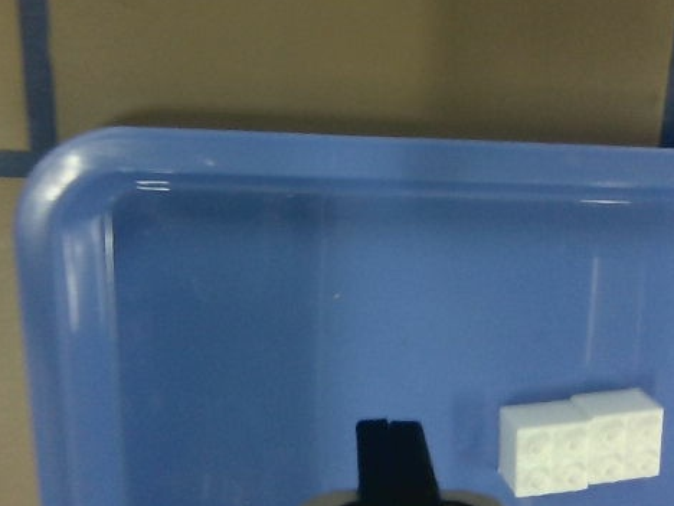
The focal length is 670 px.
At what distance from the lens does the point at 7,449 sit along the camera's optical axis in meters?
0.273

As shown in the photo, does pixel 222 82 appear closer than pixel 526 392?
Yes

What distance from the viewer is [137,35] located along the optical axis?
233mm

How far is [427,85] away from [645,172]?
3.34 inches

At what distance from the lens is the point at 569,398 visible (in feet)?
0.973

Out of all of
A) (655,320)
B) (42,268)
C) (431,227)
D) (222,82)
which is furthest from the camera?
(655,320)

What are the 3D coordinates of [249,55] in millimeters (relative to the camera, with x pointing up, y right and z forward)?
(72, -32, 240)

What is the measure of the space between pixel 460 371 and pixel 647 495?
4.60 inches

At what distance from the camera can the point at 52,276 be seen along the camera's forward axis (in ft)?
0.729

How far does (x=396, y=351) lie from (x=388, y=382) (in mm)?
15

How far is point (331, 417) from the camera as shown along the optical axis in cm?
28.3

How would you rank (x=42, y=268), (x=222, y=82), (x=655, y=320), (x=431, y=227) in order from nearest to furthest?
(x=42, y=268) < (x=222, y=82) < (x=431, y=227) < (x=655, y=320)

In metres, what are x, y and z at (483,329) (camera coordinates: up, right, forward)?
(-0.032, 0.061, 0.281)

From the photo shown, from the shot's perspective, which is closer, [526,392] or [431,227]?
[431,227]

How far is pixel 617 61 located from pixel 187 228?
0.179 m

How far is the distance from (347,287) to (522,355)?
0.272 ft

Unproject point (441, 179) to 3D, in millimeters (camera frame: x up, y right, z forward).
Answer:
(26, 36, 231)

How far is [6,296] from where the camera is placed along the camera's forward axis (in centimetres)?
25.5

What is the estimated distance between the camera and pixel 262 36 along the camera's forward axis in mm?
239

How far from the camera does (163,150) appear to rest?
8.58 inches

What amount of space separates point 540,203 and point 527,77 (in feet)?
0.166

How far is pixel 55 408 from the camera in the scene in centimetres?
23.4

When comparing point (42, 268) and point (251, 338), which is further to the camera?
point (251, 338)
